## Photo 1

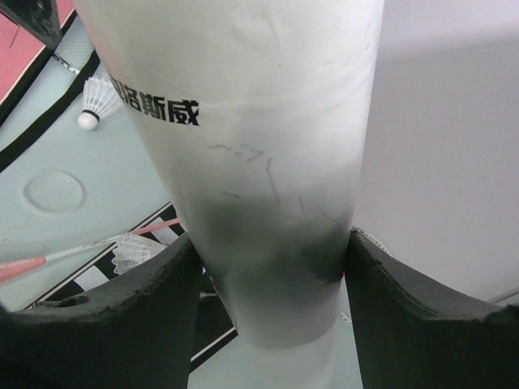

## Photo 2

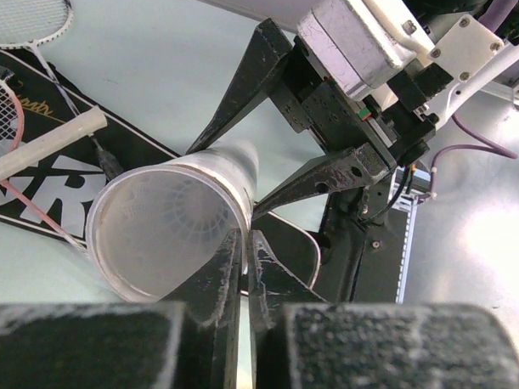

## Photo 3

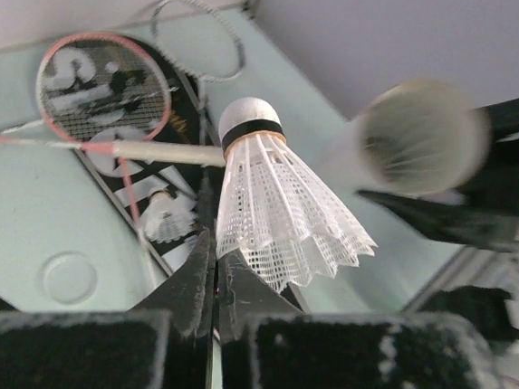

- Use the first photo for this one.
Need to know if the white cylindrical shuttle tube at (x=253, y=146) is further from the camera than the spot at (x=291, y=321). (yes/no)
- No
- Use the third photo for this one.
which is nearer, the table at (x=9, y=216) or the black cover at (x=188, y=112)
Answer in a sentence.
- The closer one is the table.
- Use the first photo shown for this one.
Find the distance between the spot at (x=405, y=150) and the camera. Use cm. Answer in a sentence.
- The depth is 65.0 cm.
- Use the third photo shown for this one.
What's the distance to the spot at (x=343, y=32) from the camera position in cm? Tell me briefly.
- Somewhere near 83.5 cm.
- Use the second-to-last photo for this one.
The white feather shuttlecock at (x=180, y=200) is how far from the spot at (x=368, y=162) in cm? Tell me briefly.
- ~10.1 cm
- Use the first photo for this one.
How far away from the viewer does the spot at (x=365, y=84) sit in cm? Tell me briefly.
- 7.6 cm.
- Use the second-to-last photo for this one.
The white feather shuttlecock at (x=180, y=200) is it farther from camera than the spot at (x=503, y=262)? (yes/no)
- No
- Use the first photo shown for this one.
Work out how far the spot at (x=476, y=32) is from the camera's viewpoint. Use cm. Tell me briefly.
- Depth: 52.6 cm.
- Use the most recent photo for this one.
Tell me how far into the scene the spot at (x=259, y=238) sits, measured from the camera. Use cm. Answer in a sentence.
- Its depth is about 12.7 cm.
